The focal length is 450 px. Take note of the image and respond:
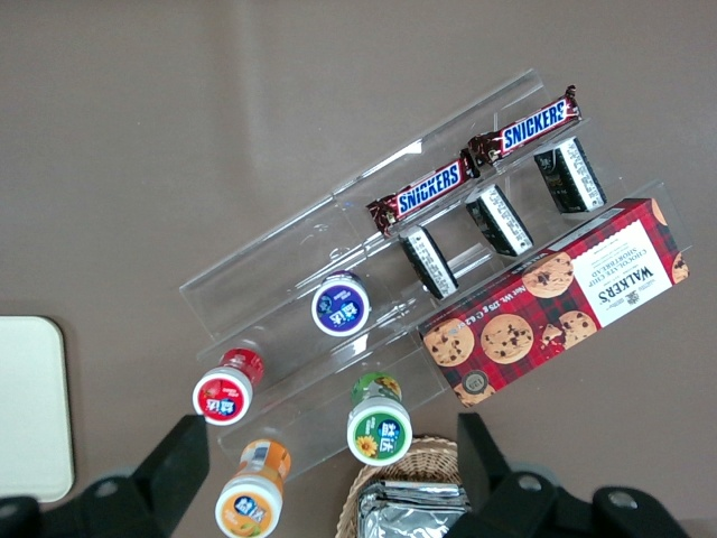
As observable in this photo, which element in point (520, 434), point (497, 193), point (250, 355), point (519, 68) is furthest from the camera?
point (520, 434)

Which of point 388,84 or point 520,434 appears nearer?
point 388,84

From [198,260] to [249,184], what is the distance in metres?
0.12

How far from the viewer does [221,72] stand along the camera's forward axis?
0.55 m

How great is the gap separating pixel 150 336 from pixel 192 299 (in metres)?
0.08

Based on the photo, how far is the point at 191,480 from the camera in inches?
5.09

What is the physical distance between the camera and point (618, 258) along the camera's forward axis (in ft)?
1.35

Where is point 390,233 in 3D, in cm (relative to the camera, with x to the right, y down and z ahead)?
(2.5, -3.3, 45.3)

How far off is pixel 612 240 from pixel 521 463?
0.37 meters

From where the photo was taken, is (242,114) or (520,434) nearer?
(242,114)

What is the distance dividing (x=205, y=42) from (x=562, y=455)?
2.357 ft

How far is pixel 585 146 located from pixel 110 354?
65.4 cm

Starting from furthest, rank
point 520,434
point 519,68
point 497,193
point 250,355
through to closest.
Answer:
point 520,434 → point 519,68 → point 250,355 → point 497,193

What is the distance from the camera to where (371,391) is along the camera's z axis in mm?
411

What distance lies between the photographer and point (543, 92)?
1.810 ft

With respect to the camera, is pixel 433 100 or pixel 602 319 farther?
pixel 433 100

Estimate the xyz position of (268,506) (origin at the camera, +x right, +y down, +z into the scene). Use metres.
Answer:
(-0.088, 0.218, 0.405)

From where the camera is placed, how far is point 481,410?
1.989 feet

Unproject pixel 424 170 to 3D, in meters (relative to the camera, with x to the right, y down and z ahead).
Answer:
(0.074, -0.120, 0.563)

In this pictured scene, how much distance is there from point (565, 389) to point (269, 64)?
0.57m

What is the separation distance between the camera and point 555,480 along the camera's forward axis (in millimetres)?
624

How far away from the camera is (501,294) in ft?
1.39

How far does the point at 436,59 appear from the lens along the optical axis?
55.0 centimetres
